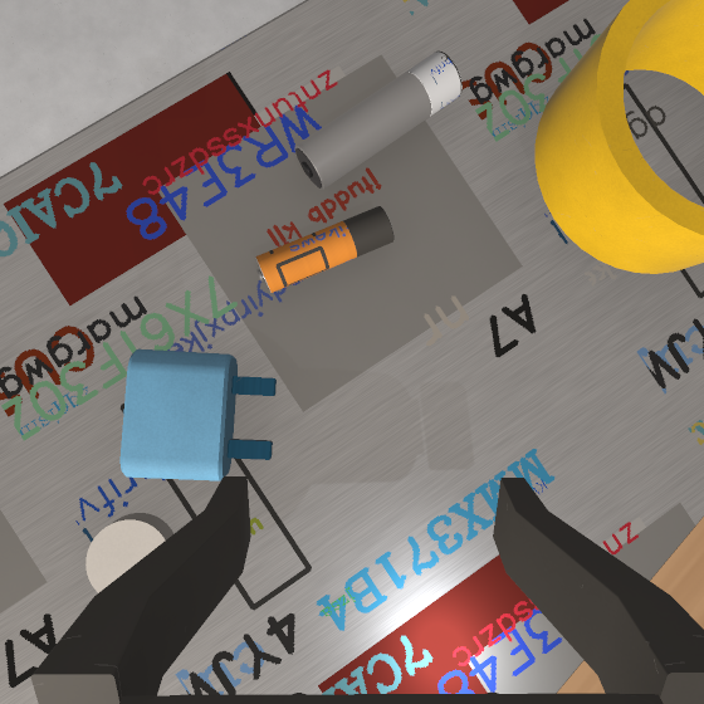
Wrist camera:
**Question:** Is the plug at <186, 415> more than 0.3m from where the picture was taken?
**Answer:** no

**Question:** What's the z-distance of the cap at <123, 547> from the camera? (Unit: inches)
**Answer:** 7.4in

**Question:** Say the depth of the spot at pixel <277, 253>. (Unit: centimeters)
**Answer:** 19.7cm

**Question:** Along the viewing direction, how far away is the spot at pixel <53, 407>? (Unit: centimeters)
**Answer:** 20.1cm

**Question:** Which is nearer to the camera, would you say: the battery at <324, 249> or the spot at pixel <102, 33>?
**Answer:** the battery at <324, 249>

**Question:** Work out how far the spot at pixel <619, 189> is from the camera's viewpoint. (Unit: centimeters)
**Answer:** 17.7cm

